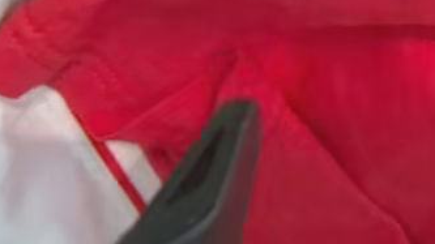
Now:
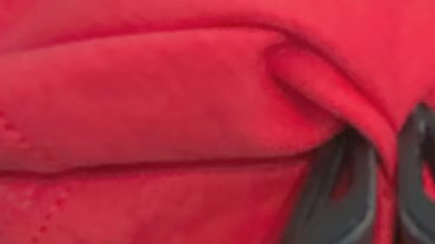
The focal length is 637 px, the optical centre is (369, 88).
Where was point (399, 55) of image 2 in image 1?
moved
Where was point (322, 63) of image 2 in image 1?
moved
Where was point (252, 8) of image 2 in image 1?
moved
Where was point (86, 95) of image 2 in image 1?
moved
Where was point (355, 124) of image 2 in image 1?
moved
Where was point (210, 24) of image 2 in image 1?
moved
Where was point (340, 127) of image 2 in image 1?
moved
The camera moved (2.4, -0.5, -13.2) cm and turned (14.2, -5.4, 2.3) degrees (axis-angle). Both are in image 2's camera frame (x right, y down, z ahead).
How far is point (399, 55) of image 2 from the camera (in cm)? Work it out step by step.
Same point in image 1: it moved, so can't triangulate
Estimated depth: about 9.6 cm
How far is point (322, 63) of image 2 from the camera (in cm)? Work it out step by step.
Same point in image 1: it moved, so can't triangulate
Estimated depth: about 8.9 cm
